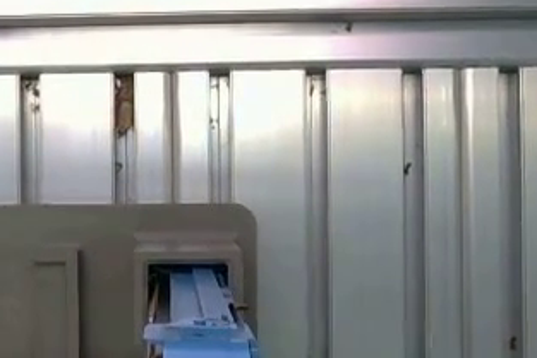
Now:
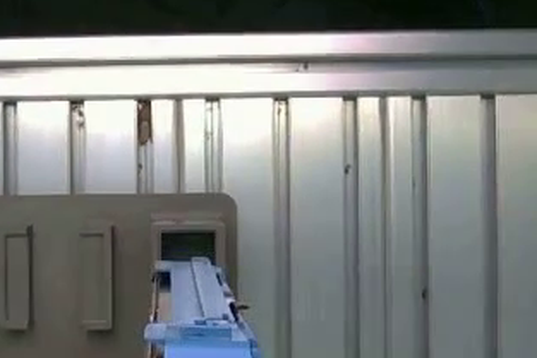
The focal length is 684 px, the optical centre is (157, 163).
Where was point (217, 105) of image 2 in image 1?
[225, 81]
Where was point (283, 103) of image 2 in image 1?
[319, 78]
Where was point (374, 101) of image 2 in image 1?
[447, 75]
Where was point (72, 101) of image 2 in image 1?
[24, 76]
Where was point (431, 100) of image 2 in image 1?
[526, 73]
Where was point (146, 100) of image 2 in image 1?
[127, 73]
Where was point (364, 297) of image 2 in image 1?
[433, 348]
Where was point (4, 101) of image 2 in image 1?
out of view
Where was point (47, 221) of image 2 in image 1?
out of view
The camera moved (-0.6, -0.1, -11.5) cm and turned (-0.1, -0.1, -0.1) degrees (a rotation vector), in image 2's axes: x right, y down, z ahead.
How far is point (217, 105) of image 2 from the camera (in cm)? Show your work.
In image 1: (225, 81)
Lens distortion: small
Corrected for the turn = (225, 81) rotated by (0.1, 0.1, 0.1) degrees = (226, 80)
Shift in y = 80 - 105 = -25 px
Pixels from centre = 80 - 163 = -83 px
Depth = (focal length · move down - pixels from centre · move ahead) / shift = (684 · (-0.1) - (-83) · (-11.5)) / (-25) = (-68.4 - 954.5) / (-25) = -1022.9 / (-25) = 40.9 cm
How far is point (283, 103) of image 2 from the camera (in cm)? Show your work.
In image 1: (319, 78)
Lens distortion: small
Corrected for the turn = (319, 78) rotated by (0.1, 0.1, 0.1) degrees = (320, 77)
Shift in x = 320 - 283 = 37 px
Pixels from centre = 320 - 157 = 163 px
Depth = (focal length · move right - pixels from centre · move ahead) / shift = (684 · (-0.6) - 163 · (-11.5)) / 37 = (-410.4 - (-1874.5)) / 37 = 1464.1 / 37 = 39.6 cm
